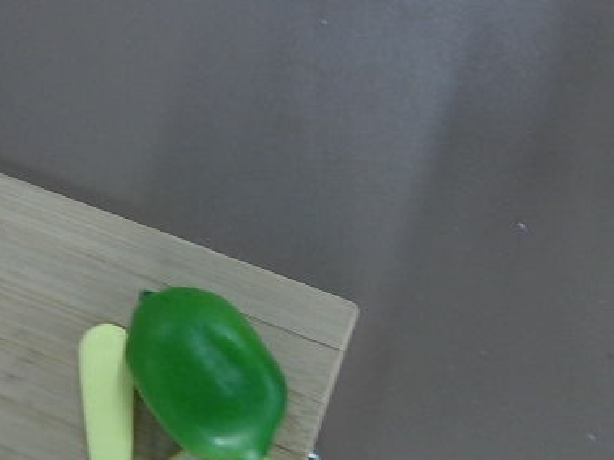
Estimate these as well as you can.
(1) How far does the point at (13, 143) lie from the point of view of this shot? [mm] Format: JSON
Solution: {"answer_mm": 326}
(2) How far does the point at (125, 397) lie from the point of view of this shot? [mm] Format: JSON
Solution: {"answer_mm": 292}
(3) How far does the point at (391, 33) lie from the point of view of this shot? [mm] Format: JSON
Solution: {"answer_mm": 338}
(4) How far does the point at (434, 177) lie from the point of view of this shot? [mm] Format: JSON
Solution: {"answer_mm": 330}
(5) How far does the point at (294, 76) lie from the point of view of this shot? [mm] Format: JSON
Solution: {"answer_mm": 334}
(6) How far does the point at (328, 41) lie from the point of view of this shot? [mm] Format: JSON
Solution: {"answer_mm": 337}
